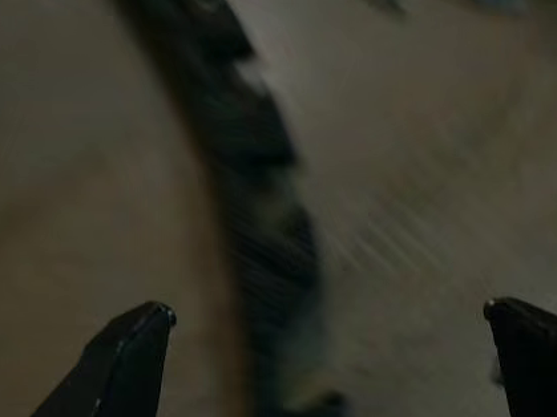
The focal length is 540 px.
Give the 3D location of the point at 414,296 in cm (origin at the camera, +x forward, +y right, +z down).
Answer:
(20.2, 5.1, 3.3)

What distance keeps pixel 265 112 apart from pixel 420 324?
0.369ft

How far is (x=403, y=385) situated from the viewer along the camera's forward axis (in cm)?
18.5

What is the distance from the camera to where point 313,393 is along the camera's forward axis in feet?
0.61

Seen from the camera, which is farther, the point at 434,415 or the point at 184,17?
the point at 184,17

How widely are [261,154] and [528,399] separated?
0.16 metres

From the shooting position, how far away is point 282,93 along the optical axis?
0.812 feet

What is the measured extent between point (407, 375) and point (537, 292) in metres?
0.06

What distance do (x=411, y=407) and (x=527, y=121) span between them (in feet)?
0.44

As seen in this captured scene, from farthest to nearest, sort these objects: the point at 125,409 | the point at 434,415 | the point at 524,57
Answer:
the point at 524,57, the point at 434,415, the point at 125,409

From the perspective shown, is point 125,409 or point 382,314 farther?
point 382,314

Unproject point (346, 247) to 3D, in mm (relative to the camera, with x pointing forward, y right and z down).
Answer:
(212, 26, 15)

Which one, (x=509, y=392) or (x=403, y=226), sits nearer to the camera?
(x=509, y=392)

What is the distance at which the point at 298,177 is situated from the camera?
22.7 cm

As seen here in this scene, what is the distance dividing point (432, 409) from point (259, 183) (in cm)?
10.9

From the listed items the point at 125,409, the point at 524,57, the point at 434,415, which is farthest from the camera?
the point at 524,57

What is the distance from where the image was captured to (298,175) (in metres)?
0.23

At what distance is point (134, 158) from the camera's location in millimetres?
240

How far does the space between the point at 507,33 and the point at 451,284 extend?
0.432ft

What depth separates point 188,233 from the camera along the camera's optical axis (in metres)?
0.22

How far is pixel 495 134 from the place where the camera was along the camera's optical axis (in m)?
0.23

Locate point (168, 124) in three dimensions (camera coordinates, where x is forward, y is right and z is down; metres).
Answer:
(0.249, -0.049, -0.037)

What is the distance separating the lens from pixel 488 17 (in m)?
0.27
